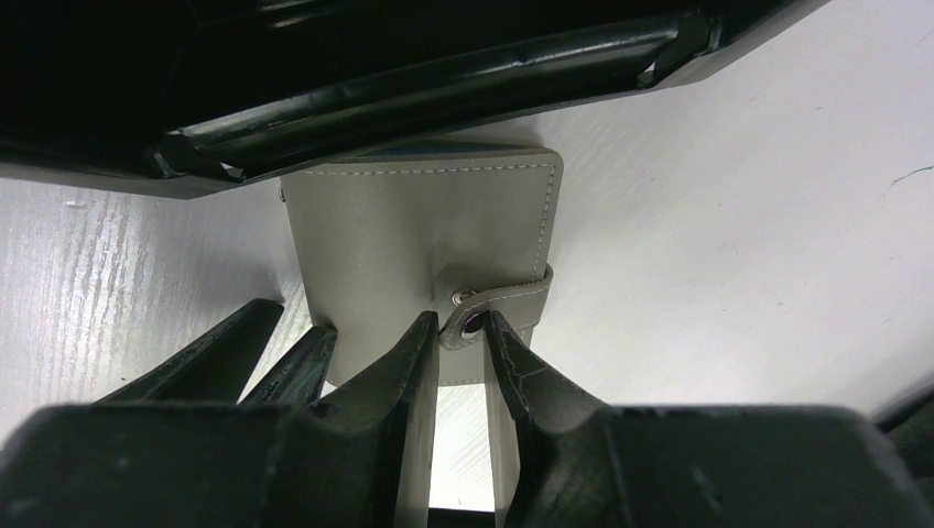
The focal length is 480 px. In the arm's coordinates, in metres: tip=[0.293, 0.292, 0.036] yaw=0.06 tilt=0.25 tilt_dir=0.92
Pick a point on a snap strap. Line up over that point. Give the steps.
Snap strap: pixel (501, 295)
Spot straight below the gripper: (457, 309)
Error right in the image ~ 0.015 m
Error up in the image ~ 0.002 m
Image right, in the arm's axes = (cos(yaw), sin(yaw)) = (cos(0.06), sin(0.06)) = (0.998, 0.060)
Image up, in the arm's axes = (-sin(yaw), cos(yaw)) = (-0.060, 0.998)
Move = error right * image right + error up * image up = 0.015 * (0.998, 0.060) + 0.002 * (-0.060, 0.998) = (0.015, 0.003) m
New position = tip + move = (0.293, 0.292) + (0.015, 0.003) = (0.308, 0.295) m
Length of the move = sqrt(0.015**2 + 0.003**2) = 0.015 m
Lined up to begin with (within 0.02 m)? 0.015 < 0.02, so yes
